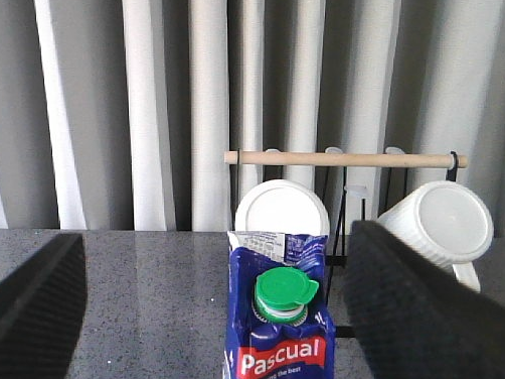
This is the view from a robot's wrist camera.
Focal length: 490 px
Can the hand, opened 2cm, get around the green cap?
no
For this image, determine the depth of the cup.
approximately 44.8cm
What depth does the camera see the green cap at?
approximately 27.8cm
